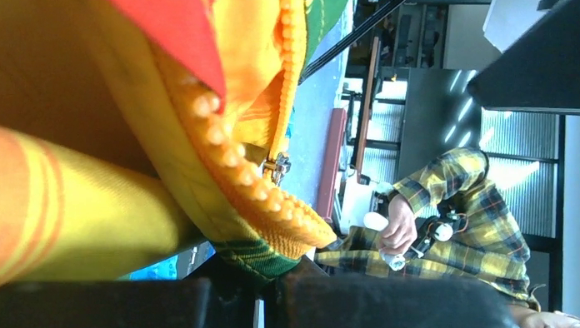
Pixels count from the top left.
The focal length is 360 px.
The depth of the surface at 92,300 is 31 mm.
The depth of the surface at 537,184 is 3704 mm.
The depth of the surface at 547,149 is 3742 mm.
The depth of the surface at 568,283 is 3400 mm.
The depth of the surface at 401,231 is 839 mm.
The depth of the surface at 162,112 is 72 mm.
